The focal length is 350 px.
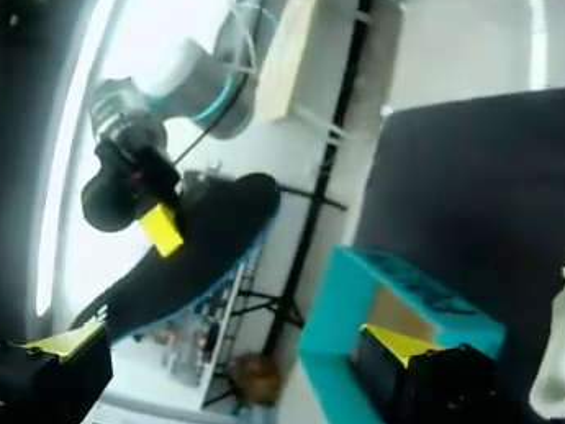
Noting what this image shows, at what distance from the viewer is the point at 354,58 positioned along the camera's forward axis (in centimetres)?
323.3

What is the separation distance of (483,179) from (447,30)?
184.5cm

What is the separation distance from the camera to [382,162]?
94.6cm

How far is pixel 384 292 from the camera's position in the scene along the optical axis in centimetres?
78.5

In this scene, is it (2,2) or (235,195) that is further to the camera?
(2,2)

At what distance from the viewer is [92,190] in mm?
323

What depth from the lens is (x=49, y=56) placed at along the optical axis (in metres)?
2.325

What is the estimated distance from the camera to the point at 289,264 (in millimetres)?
3491

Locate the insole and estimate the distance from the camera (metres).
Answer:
[194, 241], 0.266 metres

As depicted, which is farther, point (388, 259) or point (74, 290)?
point (74, 290)

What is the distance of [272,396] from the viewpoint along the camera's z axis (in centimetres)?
302.9

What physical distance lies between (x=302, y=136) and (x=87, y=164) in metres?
2.078

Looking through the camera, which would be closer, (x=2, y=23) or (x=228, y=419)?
(x=2, y=23)

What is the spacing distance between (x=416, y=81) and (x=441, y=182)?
71.87 inches

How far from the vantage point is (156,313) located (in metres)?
0.245

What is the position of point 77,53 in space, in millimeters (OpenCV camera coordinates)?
(-1677, -1340, 2301)

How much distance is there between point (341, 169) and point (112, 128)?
2.932 metres

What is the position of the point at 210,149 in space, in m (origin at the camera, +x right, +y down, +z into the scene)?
(-0.639, -0.558, 3.016)
